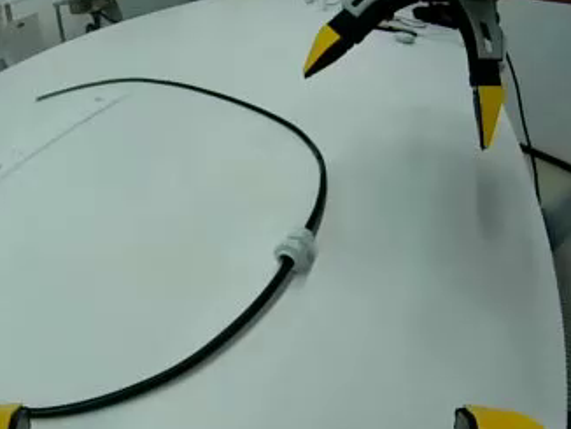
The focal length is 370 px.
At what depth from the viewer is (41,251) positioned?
0.249 metres

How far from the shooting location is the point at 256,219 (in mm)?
290

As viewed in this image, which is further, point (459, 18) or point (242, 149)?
point (242, 149)

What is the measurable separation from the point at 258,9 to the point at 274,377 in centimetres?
132.3

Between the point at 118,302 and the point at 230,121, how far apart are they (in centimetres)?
27.3

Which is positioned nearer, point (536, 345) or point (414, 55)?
point (536, 345)

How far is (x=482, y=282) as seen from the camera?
25.1 centimetres

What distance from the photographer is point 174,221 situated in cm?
28.4

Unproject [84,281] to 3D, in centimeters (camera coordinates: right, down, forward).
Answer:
(-14.0, 4.5, 23.0)

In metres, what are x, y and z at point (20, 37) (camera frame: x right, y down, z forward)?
(-2.325, -1.704, 2.462)

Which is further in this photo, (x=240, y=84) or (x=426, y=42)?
(x=426, y=42)

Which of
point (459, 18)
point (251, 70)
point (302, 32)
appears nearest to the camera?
point (459, 18)

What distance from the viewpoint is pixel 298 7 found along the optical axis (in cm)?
129.2

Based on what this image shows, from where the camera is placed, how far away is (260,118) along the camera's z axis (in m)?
0.438

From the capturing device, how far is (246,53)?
68.7 cm

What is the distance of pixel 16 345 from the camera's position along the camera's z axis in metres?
0.182

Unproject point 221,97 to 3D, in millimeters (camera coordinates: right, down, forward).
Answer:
(-84, -162, 487)

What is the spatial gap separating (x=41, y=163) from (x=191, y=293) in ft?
0.895

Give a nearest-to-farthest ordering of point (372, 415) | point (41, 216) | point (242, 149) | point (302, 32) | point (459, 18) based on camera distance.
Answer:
point (372, 415) < point (459, 18) < point (41, 216) < point (242, 149) < point (302, 32)

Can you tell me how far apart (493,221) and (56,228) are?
15.33 inches

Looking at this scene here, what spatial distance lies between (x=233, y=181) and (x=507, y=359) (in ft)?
0.866

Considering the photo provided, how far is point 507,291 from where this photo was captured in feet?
0.804

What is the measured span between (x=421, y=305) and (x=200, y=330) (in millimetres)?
144
